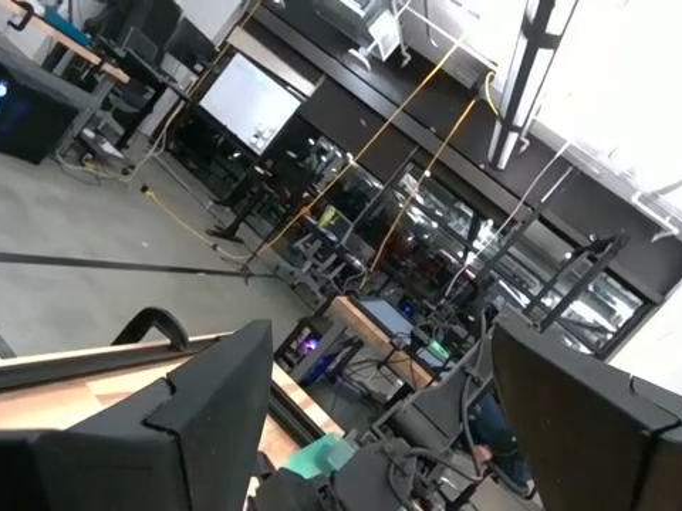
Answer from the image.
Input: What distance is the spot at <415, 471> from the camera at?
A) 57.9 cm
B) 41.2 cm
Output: B
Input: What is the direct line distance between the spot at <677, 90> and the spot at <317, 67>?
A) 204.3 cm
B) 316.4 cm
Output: B
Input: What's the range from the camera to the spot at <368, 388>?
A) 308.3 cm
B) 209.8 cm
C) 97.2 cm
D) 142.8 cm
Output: A
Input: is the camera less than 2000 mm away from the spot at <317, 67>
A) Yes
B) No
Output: B
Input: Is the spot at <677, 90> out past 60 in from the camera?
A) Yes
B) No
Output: A
